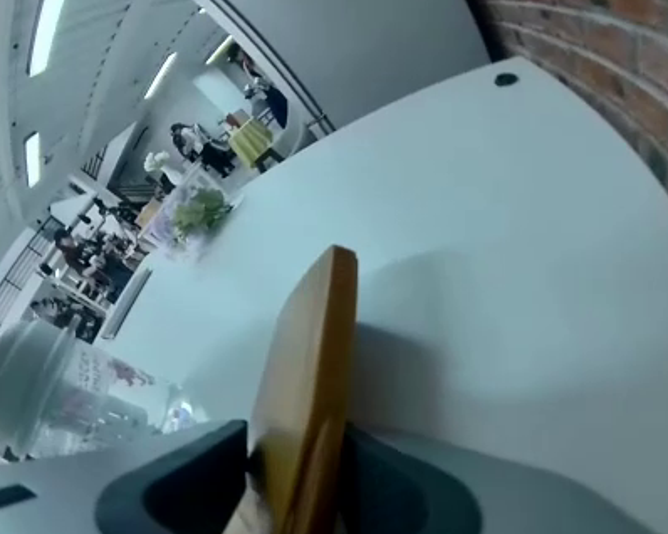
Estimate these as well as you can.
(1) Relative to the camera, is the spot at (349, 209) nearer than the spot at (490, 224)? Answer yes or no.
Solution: No.
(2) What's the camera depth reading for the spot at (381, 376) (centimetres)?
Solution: 12.1 cm.
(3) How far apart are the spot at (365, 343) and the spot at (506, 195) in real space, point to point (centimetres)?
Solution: 12.4 cm.
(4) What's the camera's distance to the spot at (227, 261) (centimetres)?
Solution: 31.4 cm.
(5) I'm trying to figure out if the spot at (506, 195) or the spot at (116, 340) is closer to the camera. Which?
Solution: The spot at (506, 195).
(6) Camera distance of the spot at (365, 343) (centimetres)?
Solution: 13.8 cm.
